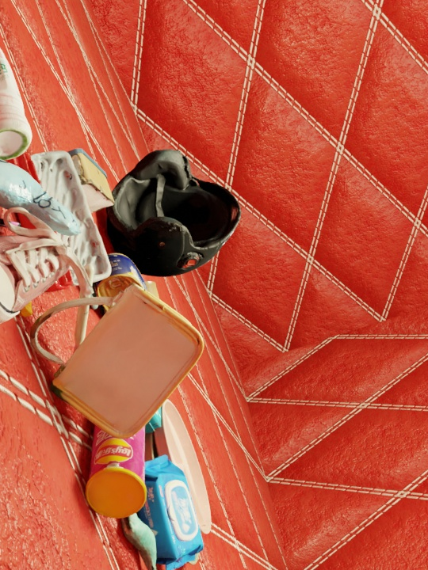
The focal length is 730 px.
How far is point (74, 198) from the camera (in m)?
0.98
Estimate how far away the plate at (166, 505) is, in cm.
120.7
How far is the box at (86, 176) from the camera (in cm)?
117.0
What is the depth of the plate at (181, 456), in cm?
123.0
